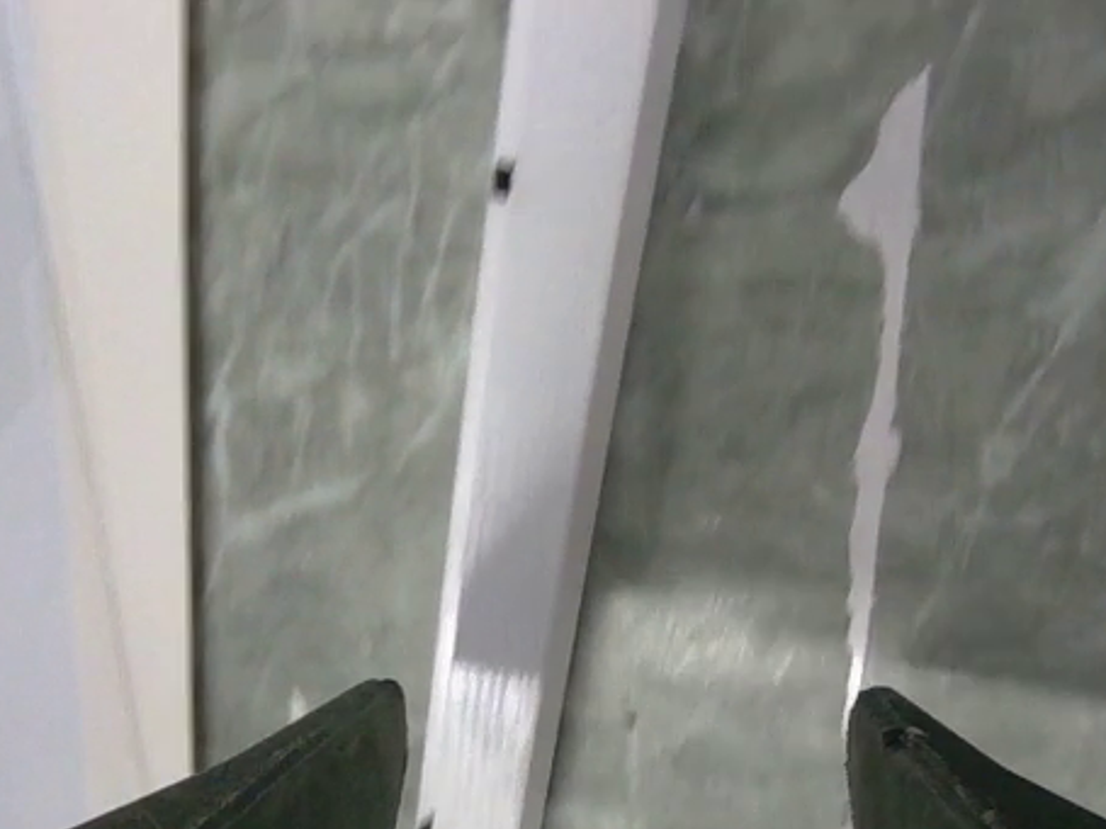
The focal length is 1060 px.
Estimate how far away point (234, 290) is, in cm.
16.7
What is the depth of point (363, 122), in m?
0.152
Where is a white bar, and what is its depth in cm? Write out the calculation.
Pixel: (484, 762)
Edges: (445, 567), (583, 584)
Apparent span = sqrt((583 - 445)**2 + (584 - 567)**2) = 139 px
Real span ~ 2.4 cm
Distance from the camera = focal length * real span / apparent span = 1060 * 2.4 / 139 = 18.3 cm
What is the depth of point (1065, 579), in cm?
15.2
